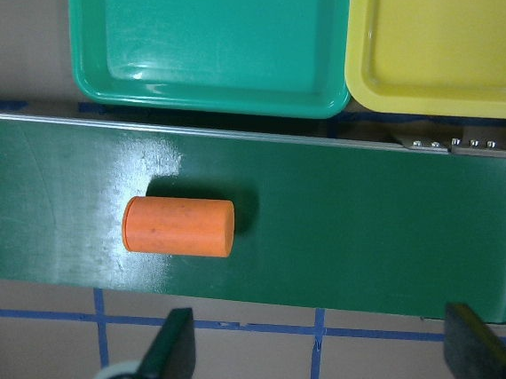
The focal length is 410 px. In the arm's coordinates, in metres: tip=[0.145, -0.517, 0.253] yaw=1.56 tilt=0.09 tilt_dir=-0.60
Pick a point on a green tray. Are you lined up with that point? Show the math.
Green tray: pixel (209, 32)
Spot straight below the gripper: (311, 195)
Gap right in the picture: about -0.091 m
Gap up in the picture: about 0.139 m
Picture right, in the arm's axes = (cos(yaw), sin(yaw)) = (cos(1.56), sin(1.56)) = (0.011, 1.000)
Picture up, in the arm's axes = (-sin(yaw), cos(yaw)) = (-1.000, 0.011)
Move = gap right * picture right + gap up * picture up = -0.091 * (0.011, 1.000) + 0.139 * (-1.000, 0.011) = (-0.140, -0.089) m
Goal = tip + move = (0.145, -0.517) + (-0.140, -0.089) = (0.005, -0.606) m
Distance to move = sqrt((-0.140)^2 + (-0.089)^2) = 0.166 m
Lined up (within 0.02 m)? 0.166 >= 0.02, so no
